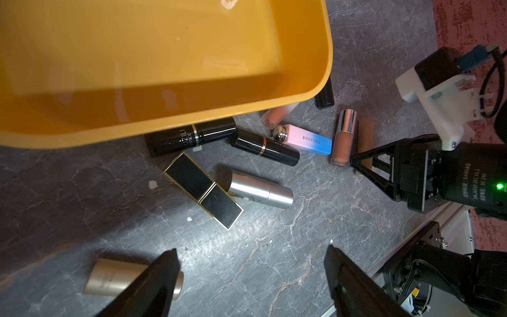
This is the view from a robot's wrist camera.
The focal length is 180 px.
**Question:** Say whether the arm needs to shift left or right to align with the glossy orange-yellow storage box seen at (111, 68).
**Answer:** Left, I think.

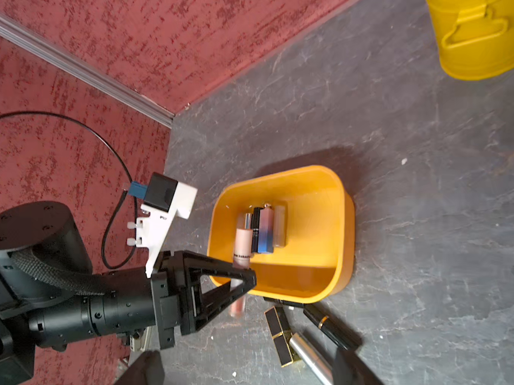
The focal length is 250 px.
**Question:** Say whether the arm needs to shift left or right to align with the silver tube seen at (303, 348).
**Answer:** Right, I think.

